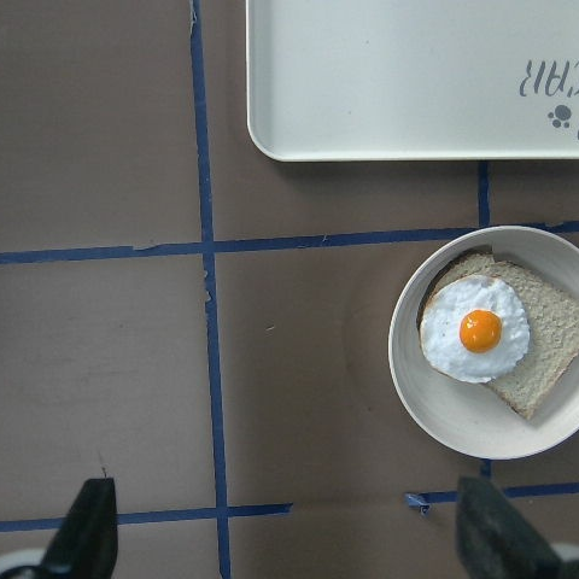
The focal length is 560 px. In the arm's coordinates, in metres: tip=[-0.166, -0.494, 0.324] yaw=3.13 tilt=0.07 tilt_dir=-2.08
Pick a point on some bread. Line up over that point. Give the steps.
Bread: at (563, 322)
Going straight down, the gripper lands at: (242, 338)
Gap right in the picture ≈ 0.272 m
Gap up in the picture ≈ 0.011 m
Picture right, in the arm's axes = (cos(yaw), sin(yaw)) = (cos(3.13), sin(3.13)) = (-1.000, 0.012)
Picture up, in the arm's axes = (-sin(yaw), cos(yaw)) = (-0.012, -1.000)
Move = gap right × picture right + gap up × picture up = 0.272 × (-1.000, 0.012) + 0.011 × (-0.012, -1.000) = (-0.272, -0.008) m
New position = tip + move = (-0.166, -0.494) + (-0.272, -0.008) = (-0.438, -0.502) m
Length of the move = √((-0.272)² + (-0.008)²) = 0.272 m
Lined up to begin with (within 0.02 m)? 0.272 ≥ 0.02, so no
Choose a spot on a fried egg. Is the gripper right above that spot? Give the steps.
Fried egg: at (474, 328)
Going straight down, the gripper lands at: (242, 338)
Gap right in the picture ≈ 0.189 m
Gap up in the picture ≈ 0.009 m
Picture right, in the arm's axes = (cos(yaw), sin(yaw)) = (cos(3.13), sin(3.13)) = (-1.000, 0.012)
Picture up, in the arm's axes = (-sin(yaw), cos(yaw)) = (-0.012, -1.000)
Move = gap right × picture right + gap up × picture up = 0.189 × (-1.000, 0.012) + 0.009 × (-0.012, -1.000) = (-0.189, -0.007) m
New position = tip + move = (-0.166, -0.494) + (-0.189, -0.007) = (-0.355, -0.501) m
Length of the move = √((-0.189)² + (-0.007)²) = 0.189 m
Lined up (within 0.02 m)? 0.189 ≥ 0.02, so no
